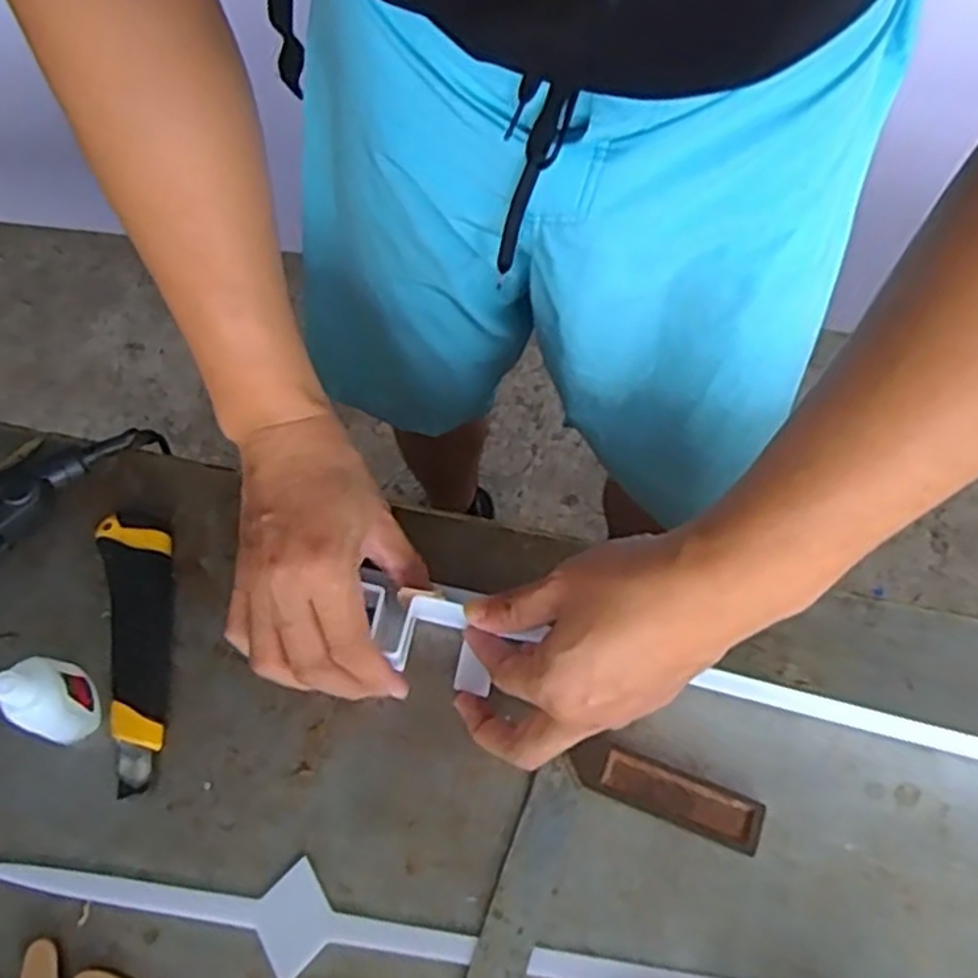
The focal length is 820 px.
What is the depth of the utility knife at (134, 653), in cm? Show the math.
Edge pixels: (122, 510), (143, 792)
Actual span parallel to the image plane ≈ 16.1 cm
Apparent span = √((143 - 122)² + (792 - 510)²) = 283 px
Depth = focal length · actual span / apparent span = 820 · 16.1 / 283 = 46.7 cm
